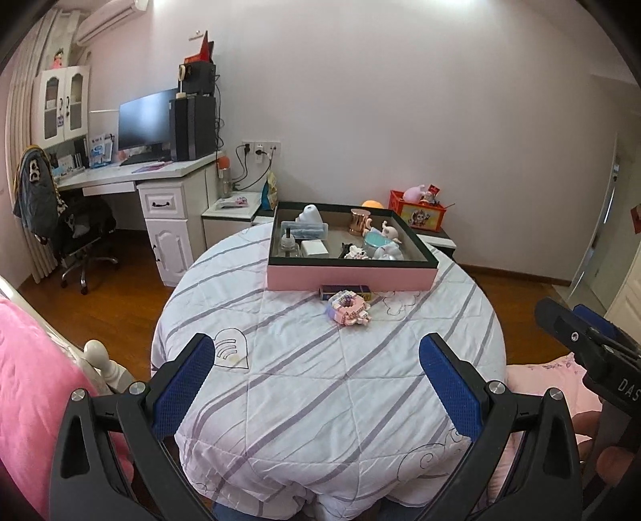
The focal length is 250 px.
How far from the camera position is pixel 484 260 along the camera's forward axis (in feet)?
5.698

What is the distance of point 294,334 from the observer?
0.304m

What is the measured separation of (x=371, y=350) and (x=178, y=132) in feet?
4.423

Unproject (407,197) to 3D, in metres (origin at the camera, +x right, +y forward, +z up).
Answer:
(0.562, 1.390, 0.402)

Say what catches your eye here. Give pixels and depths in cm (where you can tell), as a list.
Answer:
- white desk [160, 176]: 97.5 cm
- copper-coloured cup [357, 221]: 53.5 cm
- office chair [76, 237]
- clear bottle [289, 243]
- white box [315, 249]: 44.0 cm
- round table [321, 381]: 24.9 cm

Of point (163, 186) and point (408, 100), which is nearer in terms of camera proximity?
point (163, 186)

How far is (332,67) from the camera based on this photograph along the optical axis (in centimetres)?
111.0

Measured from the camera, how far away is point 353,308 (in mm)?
327

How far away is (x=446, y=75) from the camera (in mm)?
1049

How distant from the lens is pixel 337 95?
120.9 cm

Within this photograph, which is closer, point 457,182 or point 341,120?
point 341,120

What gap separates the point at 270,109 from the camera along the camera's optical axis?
1.269 meters

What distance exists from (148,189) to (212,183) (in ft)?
1.342

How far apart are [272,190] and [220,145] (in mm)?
499

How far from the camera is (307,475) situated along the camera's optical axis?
16.7 cm

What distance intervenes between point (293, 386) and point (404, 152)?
1.520 m

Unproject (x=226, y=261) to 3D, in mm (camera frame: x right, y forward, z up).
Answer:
(-157, 422, 4)

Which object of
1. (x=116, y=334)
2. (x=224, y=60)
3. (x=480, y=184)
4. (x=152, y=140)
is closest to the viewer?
(x=116, y=334)
